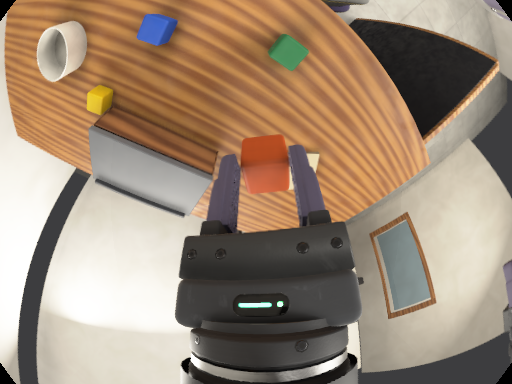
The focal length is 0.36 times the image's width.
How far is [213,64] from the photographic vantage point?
0.676 feet

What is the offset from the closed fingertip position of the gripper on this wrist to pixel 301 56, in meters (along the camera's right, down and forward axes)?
(0.048, -0.133, 0.042)

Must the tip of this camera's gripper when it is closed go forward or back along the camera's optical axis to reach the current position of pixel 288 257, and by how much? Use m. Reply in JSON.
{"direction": "back", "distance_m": 0.065}

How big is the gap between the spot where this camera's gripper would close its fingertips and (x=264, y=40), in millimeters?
179

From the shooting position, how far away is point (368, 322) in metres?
1.906

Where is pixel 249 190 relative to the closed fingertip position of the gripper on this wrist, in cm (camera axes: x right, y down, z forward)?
(-1.0, 2.2, 2.3)

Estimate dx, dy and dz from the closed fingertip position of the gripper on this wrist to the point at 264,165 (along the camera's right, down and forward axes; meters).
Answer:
(0.001, 0.005, 0.002)

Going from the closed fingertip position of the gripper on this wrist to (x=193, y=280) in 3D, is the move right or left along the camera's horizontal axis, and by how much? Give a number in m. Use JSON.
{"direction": "left", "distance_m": 0.030}

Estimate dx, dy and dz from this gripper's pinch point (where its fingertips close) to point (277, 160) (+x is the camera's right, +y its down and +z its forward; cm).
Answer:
(1.0, 0.2, 0.0)

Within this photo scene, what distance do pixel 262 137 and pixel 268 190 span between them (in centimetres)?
4.4

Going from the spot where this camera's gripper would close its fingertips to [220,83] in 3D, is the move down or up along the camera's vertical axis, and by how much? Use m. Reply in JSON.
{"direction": "up", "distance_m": 0.131}

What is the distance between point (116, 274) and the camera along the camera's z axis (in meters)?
1.160

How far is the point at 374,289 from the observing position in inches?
82.74

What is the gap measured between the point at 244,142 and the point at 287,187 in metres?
0.051

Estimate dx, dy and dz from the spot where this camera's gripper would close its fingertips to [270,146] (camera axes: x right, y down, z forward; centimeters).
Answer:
(0.6, -1.1, 1.0)

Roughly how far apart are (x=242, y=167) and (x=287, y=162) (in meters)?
0.032

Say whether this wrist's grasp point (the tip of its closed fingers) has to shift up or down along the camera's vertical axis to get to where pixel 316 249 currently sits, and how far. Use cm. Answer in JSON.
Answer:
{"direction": "down", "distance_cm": 4.5}

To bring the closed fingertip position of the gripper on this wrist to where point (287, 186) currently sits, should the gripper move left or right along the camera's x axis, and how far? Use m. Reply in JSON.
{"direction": "right", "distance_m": 0.020}

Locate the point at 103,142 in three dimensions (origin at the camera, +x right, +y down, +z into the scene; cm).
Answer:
(-23.2, -7.5, 20.8)

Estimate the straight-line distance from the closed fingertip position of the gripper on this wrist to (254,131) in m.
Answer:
0.185
